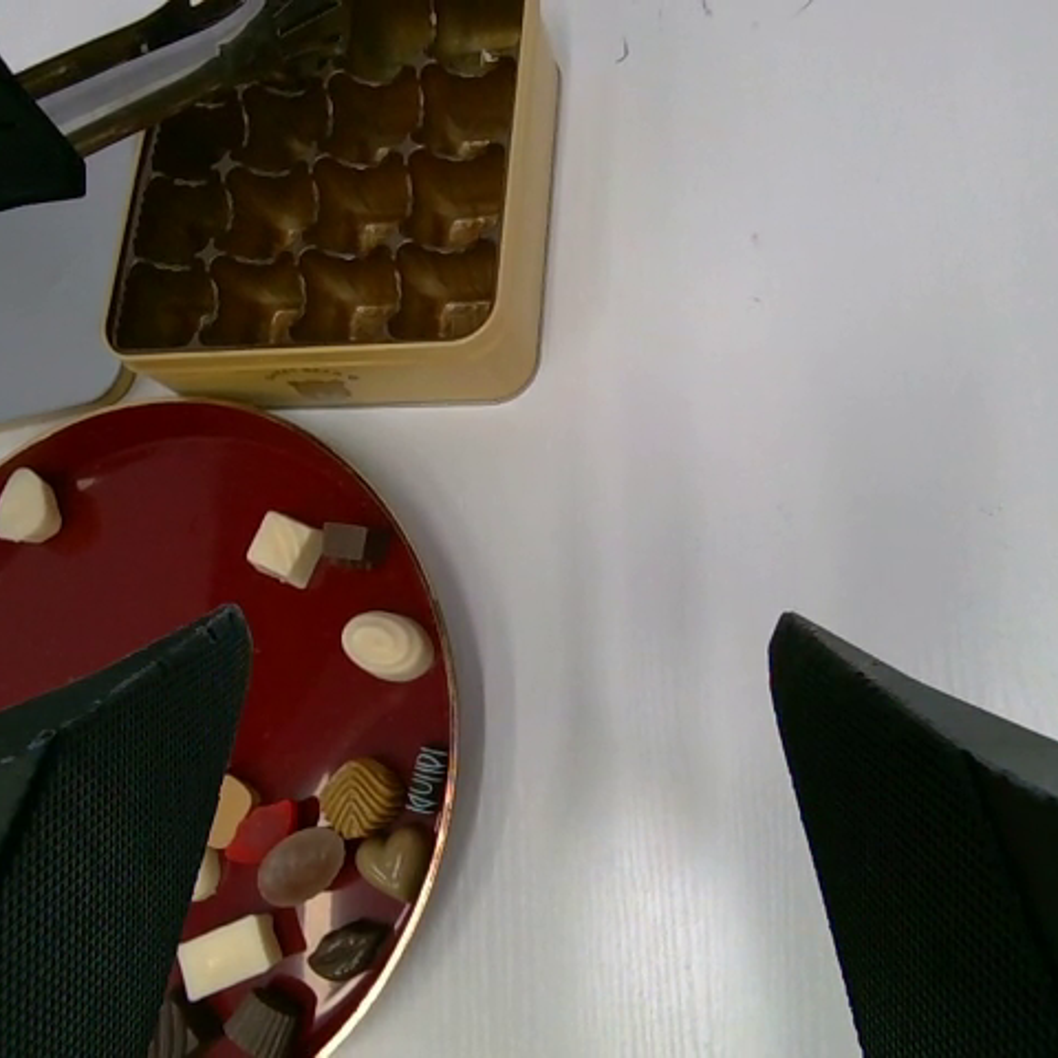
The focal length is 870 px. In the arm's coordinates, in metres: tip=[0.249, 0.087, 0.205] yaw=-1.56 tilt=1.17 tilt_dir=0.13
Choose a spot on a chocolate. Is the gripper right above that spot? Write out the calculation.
Chocolate: pixel (349, 948)
Where the gripper would land: (656, 711)
Gap right in the picture ≈ -0.116 m
Gap up in the picture ≈ -0.087 m
Picture right, in the arm's axes = (cos(yaw), sin(yaw)) = (cos(-1.56), sin(-1.56)) = (0.011, -1.000)
Picture up, in the arm's axes = (-sin(yaw), cos(yaw)) = (1.000, 0.011)
Move = gap right × picture right + gap up × picture up = -0.116 × (0.011, -1.000) + (-0.087) × (1.000, 0.011) = (-0.088, 0.115) m
Goal = tip + move = (0.249, 0.087) + (-0.088, 0.115) = (0.161, 0.202) m
Distance to move = √((-0.088)² + 0.115²) = 0.145 m
Lined up (within 0.02 m)? 0.145 ≥ 0.02, so no
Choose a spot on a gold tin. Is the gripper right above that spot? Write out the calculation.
Gold tin: pixel (333, 243)
Where the gripper would land: (656, 711)
Gap right in the picture ≈ -0.132 m
Gap up in the picture ≈ 0.206 m
Picture right, in the arm's axes = (cos(yaw), sin(yaw)) = (cos(-1.56), sin(-1.56)) = (0.011, -1.000)
Picture up, in the arm's axes = (-sin(yaw), cos(yaw)) = (1.000, 0.011)
Move = gap right × picture right + gap up × picture up = -0.132 × (0.011, -1.000) + 0.206 × (1.000, 0.011) = (0.205, 0.134) m
Goal = tip + move = (0.249, 0.087) + (0.205, 0.134) = (0.454, 0.221) m
Distance to move = √(0.205² + 0.134²) = 0.245 m
Lined up (within 0.02 m)? 0.245 ≥ 0.02, so no
